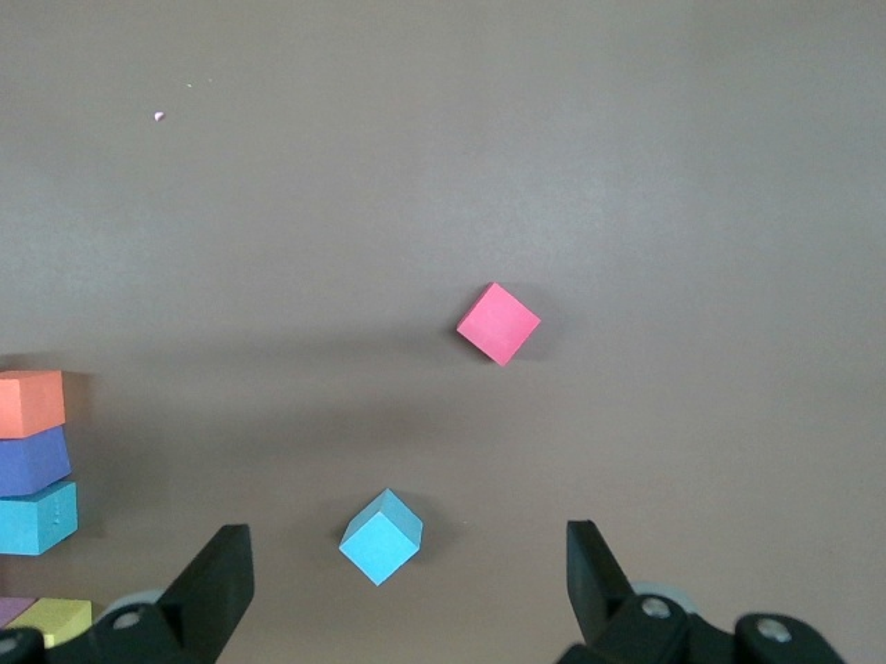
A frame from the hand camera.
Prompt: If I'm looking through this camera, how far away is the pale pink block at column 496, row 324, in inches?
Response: 20.5 inches

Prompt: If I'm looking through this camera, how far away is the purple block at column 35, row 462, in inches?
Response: 22.2 inches

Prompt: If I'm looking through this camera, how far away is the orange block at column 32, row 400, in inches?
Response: 22.0 inches

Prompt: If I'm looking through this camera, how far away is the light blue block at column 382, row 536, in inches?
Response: 21.6 inches

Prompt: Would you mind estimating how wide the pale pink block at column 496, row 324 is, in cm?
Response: 6.0 centimetres

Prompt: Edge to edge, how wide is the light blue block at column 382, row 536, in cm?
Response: 7.8 centimetres

